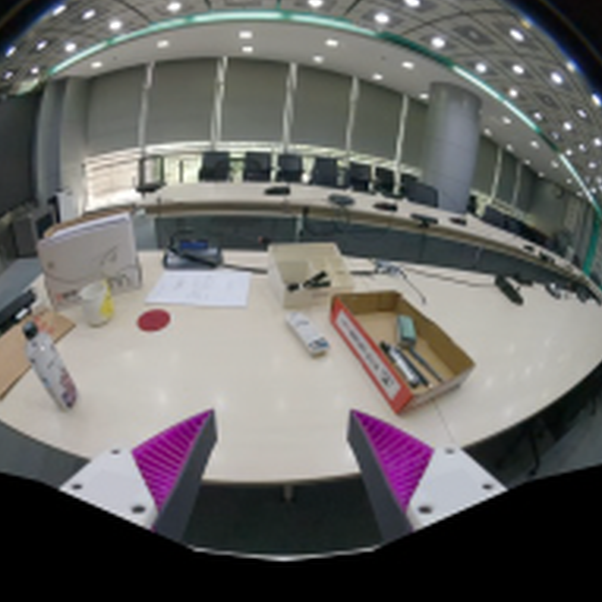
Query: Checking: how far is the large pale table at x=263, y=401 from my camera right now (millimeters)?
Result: around 484 mm
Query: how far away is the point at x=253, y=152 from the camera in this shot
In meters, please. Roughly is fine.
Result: around 4.38 m
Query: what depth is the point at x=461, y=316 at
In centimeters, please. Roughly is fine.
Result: around 85 cm
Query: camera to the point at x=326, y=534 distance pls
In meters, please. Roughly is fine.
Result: around 0.90 m
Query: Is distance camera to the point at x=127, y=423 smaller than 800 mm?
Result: yes
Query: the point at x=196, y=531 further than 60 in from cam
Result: no
